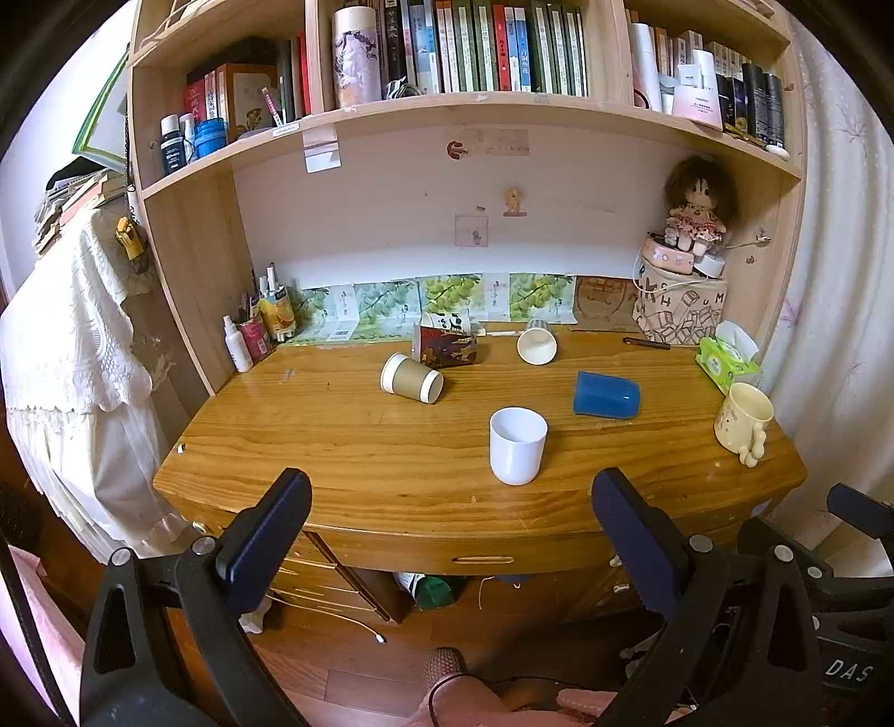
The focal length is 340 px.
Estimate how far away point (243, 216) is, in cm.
67.0
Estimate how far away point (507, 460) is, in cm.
39.1
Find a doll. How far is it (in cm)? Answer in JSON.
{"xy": [699, 193], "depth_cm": 48.9}
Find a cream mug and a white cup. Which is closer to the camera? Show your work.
Cream mug: at (740, 433), depth ≈ 37.3 cm
White cup: at (517, 430), depth ≈ 41.2 cm
Comparison: 37.3 < 41.2
Closer to the camera: cream mug
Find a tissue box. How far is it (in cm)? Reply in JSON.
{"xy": [721, 362], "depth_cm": 50.1}
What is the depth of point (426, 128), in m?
0.561
